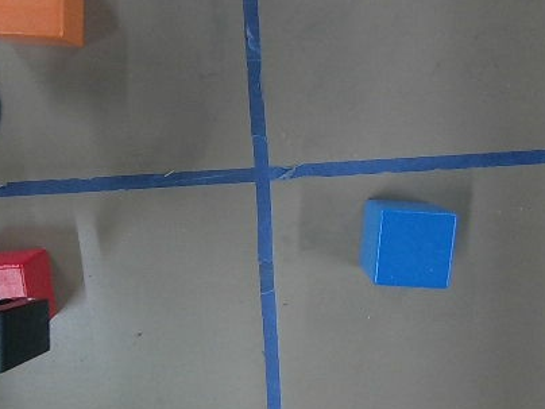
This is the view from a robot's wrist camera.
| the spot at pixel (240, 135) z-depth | 43 cm |
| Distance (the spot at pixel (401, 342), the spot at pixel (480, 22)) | 23 cm |
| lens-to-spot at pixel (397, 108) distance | 43 cm |
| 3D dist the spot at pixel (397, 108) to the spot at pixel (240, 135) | 11 cm |
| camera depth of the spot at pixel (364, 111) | 43 cm |
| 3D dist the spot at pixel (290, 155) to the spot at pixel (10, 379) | 26 cm |
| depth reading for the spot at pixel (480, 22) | 42 cm |
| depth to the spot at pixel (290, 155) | 43 cm |
